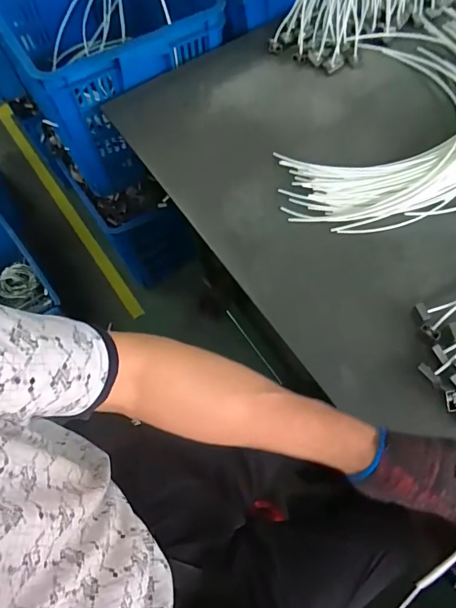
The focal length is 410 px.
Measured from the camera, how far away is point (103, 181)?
117.0 cm

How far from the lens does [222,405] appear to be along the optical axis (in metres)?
0.377

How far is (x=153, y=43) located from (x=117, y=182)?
15.53 inches

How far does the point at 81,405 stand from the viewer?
343mm

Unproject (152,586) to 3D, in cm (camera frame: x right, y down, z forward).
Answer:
(-7.0, 26.0, 36.4)

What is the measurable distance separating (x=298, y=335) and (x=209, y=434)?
1.014 feet

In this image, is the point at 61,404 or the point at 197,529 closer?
the point at 61,404

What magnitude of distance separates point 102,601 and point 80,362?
181mm

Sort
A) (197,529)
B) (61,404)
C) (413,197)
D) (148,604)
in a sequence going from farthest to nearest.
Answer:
1. (413,197)
2. (197,529)
3. (148,604)
4. (61,404)

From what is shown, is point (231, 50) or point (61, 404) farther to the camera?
point (231, 50)

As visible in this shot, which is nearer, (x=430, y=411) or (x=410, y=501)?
(x=410, y=501)

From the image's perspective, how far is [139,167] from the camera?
1207 millimetres

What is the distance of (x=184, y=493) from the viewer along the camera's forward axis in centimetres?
46.7

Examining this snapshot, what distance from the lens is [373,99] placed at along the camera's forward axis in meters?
0.911

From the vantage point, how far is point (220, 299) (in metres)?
1.491

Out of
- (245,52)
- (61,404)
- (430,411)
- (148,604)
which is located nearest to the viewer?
(61,404)

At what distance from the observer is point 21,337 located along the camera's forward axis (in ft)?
0.932

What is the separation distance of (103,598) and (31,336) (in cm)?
20.6

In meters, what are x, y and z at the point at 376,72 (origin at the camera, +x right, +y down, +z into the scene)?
(0.322, -0.496, 0.917)

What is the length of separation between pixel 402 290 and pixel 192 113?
2.005 ft

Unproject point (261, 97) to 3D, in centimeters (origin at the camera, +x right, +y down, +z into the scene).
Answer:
(7.4, -44.3, 93.1)

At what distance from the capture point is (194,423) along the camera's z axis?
1.265ft

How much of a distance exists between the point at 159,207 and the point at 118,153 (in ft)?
0.643
